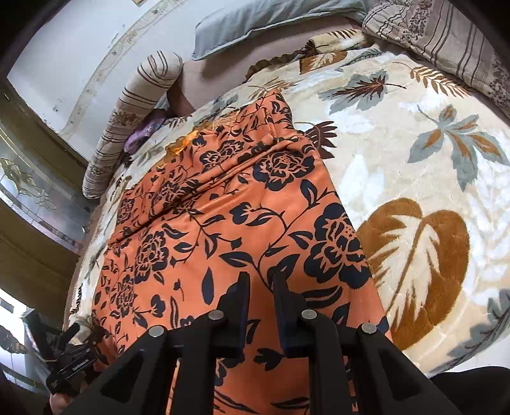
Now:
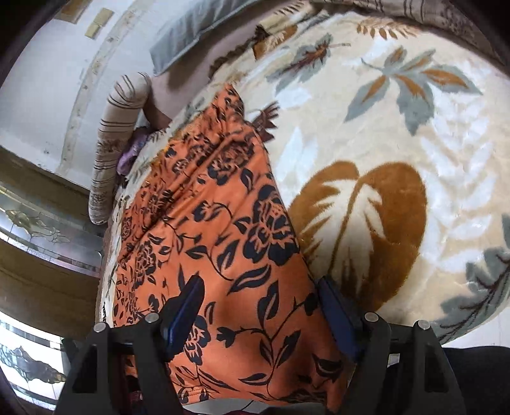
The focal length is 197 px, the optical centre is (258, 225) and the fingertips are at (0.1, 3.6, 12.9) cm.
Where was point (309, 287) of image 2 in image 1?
[383, 311]
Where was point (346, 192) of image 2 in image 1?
[412, 228]
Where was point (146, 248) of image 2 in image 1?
[157, 239]
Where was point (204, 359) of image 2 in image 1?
[227, 380]
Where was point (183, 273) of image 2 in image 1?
[213, 279]
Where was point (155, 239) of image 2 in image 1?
[171, 232]
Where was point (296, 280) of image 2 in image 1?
[372, 304]
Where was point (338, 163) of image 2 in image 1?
[404, 200]
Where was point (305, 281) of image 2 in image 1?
[378, 305]
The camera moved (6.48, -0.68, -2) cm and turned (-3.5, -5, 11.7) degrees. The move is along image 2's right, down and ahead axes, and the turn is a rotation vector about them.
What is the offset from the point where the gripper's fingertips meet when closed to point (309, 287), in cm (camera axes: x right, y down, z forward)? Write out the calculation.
In image 1: (383, 311)
Lens distortion: too large to triangulate
Estimated depth ≈ 11.2 cm
Right of the camera ≈ 3.1 cm
Down from the camera ≈ 3.8 cm
Offset = (right, down, depth) − fingertips = (3.1, 3.8, 11.2) − (0.1, 3.6, 12.9) = (3.0, 0.2, -1.7) cm
Between the fingers? maybe
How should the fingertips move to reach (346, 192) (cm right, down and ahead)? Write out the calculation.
In image 1: (412, 228)
Lens distortion: too large to triangulate
Estimated depth ≈ 12.6 cm
Right of the camera ≈ 6.2 cm
Down from the camera ≈ -2.3 cm
Offset = (right, down, depth) − fingertips = (6.2, -2.3, 12.6) − (0.1, 3.6, 12.9) = (6.1, -5.9, -0.3) cm
Between the fingers? no
